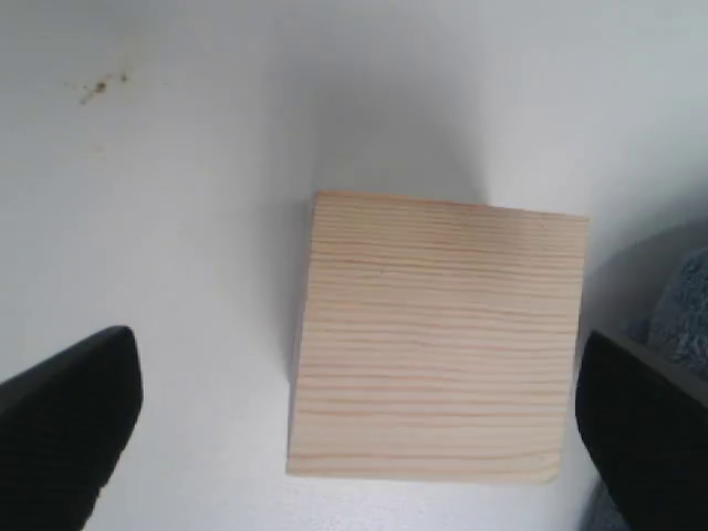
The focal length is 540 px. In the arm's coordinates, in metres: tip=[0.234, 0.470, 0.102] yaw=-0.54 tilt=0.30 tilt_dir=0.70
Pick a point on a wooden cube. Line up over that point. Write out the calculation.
Wooden cube: pixel (437, 343)
Spot straight below the gripper: (347, 358)
Error right in the image: about 0.025 m
Error up in the image: about 0.005 m
Image right, in the arm's axes = (cos(yaw), sin(yaw)) = (cos(-0.54), sin(-0.54)) = (0.858, -0.514)
Image up, in the arm's axes = (-sin(yaw), cos(yaw)) = (0.514, 0.858)
Move = error right * image right + error up * image up = 0.025 * (0.858, -0.514) + 0.005 * (0.514, 0.858) = (0.024, -0.009) m
Goal = tip + move = (0.234, 0.470) + (0.024, -0.009) = (0.258, 0.461) m
Distance to move = sqrt(0.024^2 + (-0.009)^2) = 0.026 m
Lined up to begin with (within 0.02 m)? 0.026 >= 0.02, so no
